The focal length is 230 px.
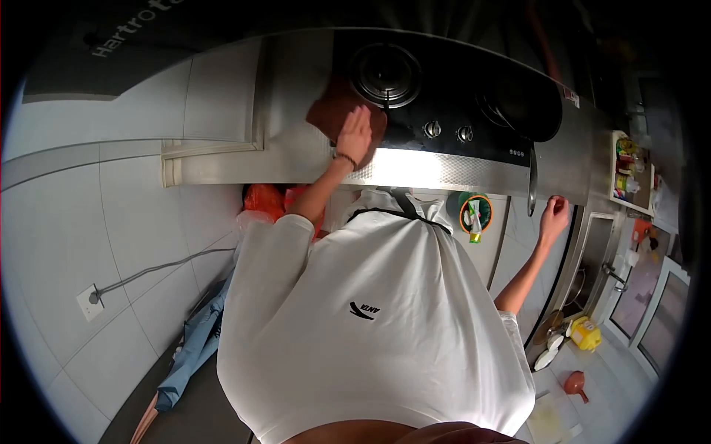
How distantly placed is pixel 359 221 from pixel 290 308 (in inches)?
9.51

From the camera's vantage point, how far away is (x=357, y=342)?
0.680 ft

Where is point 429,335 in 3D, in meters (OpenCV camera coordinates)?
(0.094, 0.135, 0.224)

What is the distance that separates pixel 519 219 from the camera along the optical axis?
1.215 m

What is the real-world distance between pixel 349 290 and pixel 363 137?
1.442 ft

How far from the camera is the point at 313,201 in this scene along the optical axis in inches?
19.69

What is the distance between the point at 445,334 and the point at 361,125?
54.2cm

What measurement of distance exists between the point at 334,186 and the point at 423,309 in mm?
372

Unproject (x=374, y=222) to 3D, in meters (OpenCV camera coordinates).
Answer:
(0.056, 0.010, 0.462)

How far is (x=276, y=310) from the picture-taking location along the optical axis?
0.238m

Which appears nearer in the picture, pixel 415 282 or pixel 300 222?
pixel 415 282

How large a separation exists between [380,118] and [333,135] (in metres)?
0.141

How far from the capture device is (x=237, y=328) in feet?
0.673

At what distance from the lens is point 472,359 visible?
0.655 ft

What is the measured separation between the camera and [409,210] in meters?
0.592

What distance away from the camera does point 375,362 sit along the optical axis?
18.6cm

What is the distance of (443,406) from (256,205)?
3.964 ft

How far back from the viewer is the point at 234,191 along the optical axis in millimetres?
1236

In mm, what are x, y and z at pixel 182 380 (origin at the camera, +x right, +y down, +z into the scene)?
(-513, 508, 428)
